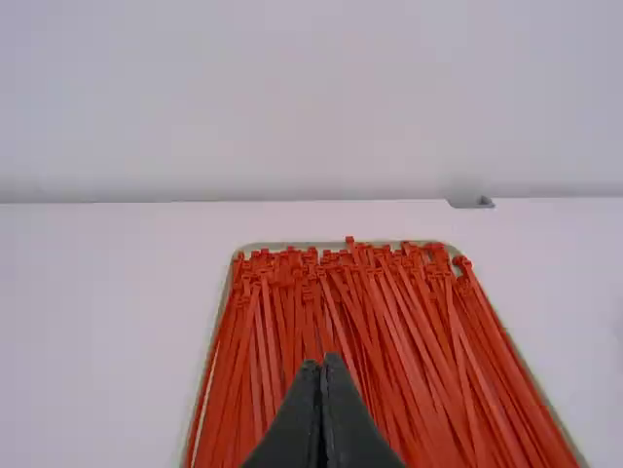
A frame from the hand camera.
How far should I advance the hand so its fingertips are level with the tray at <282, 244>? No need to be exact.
0.33 meters.

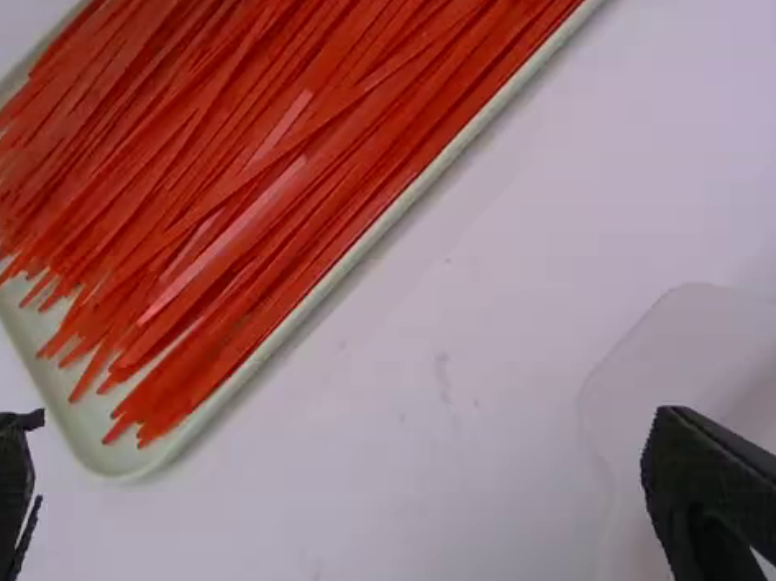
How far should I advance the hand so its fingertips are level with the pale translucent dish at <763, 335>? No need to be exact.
0.07 meters.

